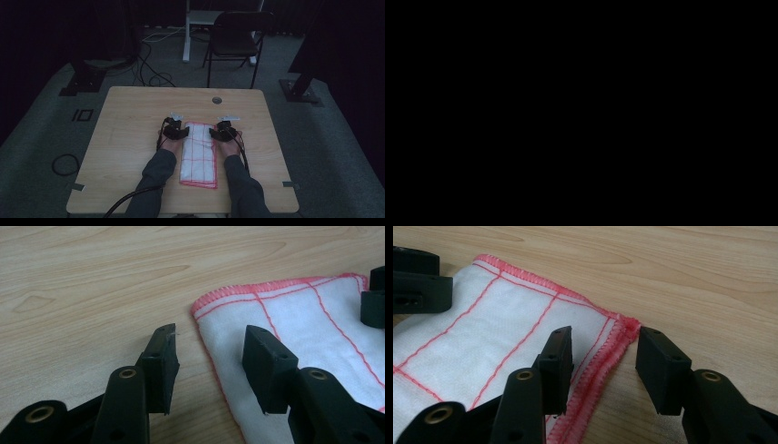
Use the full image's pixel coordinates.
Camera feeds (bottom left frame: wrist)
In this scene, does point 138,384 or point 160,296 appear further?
point 160,296

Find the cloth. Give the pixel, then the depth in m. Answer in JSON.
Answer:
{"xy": [317, 330], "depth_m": 0.113}

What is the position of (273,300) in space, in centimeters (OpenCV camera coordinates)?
(5.3, -2.2, 12.6)

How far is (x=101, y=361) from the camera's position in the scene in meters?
0.103

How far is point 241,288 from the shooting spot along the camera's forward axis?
5.11 inches

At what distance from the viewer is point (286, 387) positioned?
2.77 inches

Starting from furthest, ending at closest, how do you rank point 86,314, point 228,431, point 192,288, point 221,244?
point 221,244 > point 192,288 > point 86,314 > point 228,431

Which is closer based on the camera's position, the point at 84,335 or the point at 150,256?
the point at 84,335

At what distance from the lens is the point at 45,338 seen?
0.105 m

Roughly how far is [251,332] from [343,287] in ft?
0.358

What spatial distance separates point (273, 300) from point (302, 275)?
0.187 feet

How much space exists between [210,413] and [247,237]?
0.154m

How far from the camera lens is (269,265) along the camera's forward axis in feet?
0.522

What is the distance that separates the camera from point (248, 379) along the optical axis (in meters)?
0.088

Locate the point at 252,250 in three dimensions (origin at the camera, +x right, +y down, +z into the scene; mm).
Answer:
(52, -71, 166)

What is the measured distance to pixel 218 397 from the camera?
0.101 metres

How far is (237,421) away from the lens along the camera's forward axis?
3.77 inches

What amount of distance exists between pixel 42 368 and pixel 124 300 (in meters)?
0.057
